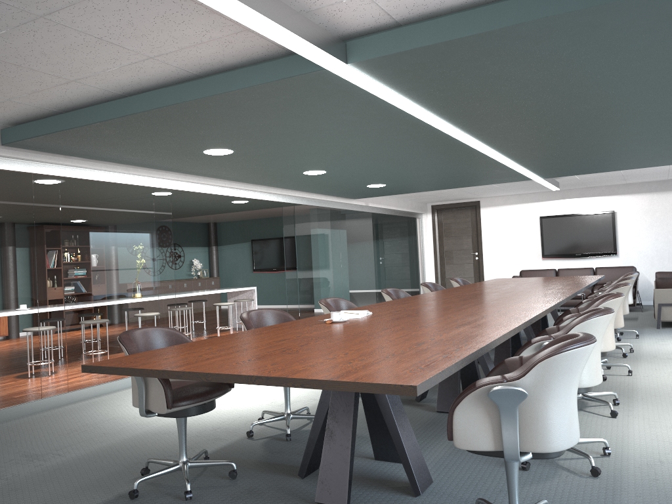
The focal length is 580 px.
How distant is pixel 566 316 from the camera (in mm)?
3684

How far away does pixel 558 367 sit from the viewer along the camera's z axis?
1854mm

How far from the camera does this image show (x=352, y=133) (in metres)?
4.48

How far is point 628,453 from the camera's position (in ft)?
9.77

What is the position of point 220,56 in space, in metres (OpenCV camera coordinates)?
(-0.63, -1.06, 3.15)

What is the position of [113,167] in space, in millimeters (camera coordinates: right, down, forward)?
(-1986, -760, 5203)

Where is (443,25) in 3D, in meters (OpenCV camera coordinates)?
(0.49, -1.03, 2.66)

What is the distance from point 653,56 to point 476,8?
1116 millimetres

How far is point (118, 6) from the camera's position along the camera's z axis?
8.16 feet

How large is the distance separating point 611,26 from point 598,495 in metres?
2.04

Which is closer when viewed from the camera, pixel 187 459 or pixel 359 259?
pixel 187 459

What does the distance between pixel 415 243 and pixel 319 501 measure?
962cm

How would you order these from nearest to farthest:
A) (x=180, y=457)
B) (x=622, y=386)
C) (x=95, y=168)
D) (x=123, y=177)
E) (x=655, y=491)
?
(x=655, y=491), (x=180, y=457), (x=622, y=386), (x=95, y=168), (x=123, y=177)

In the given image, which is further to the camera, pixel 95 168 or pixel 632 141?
pixel 632 141

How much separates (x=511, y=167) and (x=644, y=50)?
366 centimetres

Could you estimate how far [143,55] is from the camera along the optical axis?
3070 mm

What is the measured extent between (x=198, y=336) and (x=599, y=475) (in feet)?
23.4

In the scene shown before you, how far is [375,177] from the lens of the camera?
6932 millimetres

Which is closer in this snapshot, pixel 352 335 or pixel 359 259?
pixel 352 335

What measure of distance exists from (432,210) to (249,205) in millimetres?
4490

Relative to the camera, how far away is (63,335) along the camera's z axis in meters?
4.78

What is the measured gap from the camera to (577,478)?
8.81ft

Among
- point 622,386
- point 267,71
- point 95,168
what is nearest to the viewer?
point 267,71
